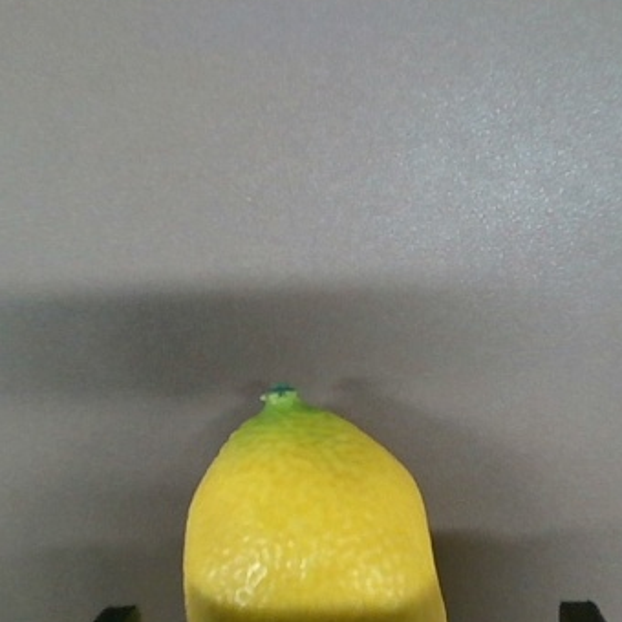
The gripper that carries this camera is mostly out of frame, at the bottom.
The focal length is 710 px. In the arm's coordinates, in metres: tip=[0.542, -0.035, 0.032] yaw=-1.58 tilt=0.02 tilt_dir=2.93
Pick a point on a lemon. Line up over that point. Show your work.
Lemon: at (311, 586)
Going straight down, the gripper lands at: (352, 613)
Offset right in the image ≈ -0.007 m
Offset up in the image ≈ 0.013 m
Image right, in the arm's axes = (cos(yaw), sin(yaw)) = (cos(-1.58), sin(-1.58)) = (-0.009, -1.000)
Image up, in the arm's axes = (-sin(yaw), cos(yaw)) = (1.000, -0.009)
Move = offset right × image right + offset up × image up = -0.007 × (-0.009, -1.000) + 0.013 × (1.000, -0.009) = (0.013, 0.007) m
Target = tip + move = (0.542, -0.035) + (0.013, 0.007) = (0.555, -0.028) m
Length of the move = √(0.013² + 0.007²) = 0.015 m
Lined up before the move (within 0.02 m)? 0.015 < 0.02, so yes
